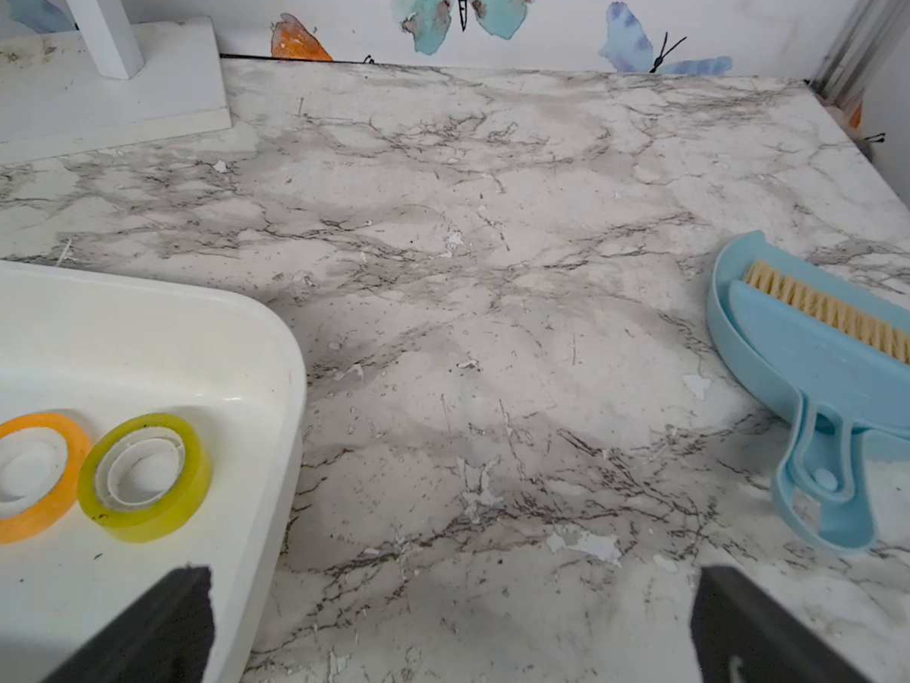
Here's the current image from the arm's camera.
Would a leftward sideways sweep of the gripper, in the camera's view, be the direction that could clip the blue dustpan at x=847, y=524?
No
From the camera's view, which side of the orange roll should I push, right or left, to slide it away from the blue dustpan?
Right
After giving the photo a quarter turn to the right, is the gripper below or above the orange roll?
Below
